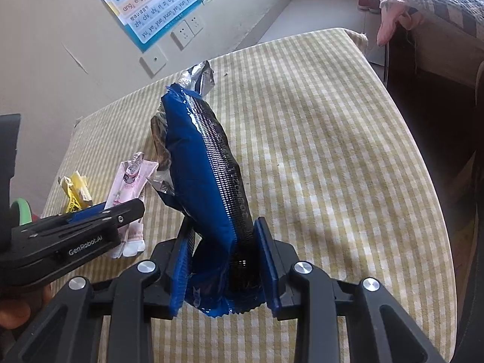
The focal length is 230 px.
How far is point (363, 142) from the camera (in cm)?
16.6
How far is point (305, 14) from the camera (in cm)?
120.5
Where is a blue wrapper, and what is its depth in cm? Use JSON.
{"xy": [223, 284], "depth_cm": 9.3}
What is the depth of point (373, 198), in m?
0.14
